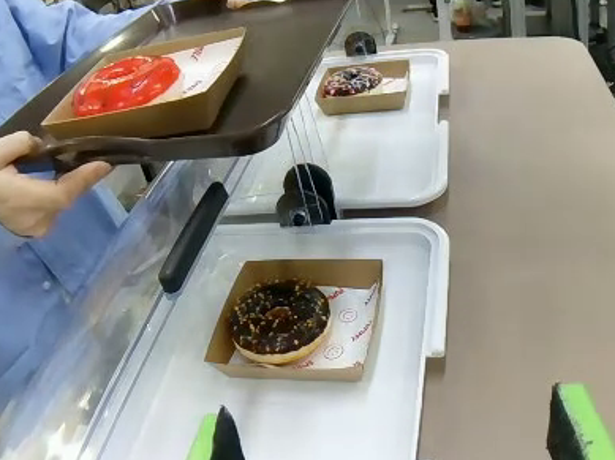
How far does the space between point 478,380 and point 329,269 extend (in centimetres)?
18.0

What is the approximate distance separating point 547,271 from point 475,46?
0.604 m

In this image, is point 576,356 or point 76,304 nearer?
point 76,304

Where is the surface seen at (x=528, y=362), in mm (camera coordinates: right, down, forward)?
(186, 112, 450)

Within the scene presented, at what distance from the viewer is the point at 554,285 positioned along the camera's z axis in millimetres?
512

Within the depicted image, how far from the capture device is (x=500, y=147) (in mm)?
713

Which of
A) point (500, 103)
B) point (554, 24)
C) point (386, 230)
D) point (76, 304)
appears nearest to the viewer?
point (76, 304)

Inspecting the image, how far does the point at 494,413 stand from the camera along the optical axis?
1.379 feet

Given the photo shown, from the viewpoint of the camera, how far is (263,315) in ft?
1.698

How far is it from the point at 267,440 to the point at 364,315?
0.148m

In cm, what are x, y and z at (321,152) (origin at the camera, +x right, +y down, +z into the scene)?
(1.8, -10.3, 75.8)

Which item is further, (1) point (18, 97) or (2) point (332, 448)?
(1) point (18, 97)

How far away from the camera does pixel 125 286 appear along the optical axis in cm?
37.2

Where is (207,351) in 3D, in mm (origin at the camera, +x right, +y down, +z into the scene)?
(-88, 106, 492)

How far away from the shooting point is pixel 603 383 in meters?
0.416

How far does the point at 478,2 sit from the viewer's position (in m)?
3.006

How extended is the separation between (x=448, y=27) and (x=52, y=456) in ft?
7.609

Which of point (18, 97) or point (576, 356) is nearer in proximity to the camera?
point (576, 356)

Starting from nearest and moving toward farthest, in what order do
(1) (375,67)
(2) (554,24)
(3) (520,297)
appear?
(3) (520,297)
(1) (375,67)
(2) (554,24)

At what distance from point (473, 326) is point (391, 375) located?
0.092 metres

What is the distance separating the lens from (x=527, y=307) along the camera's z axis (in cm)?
49.7

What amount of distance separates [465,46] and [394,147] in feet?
1.265

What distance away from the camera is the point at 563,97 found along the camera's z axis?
792 millimetres
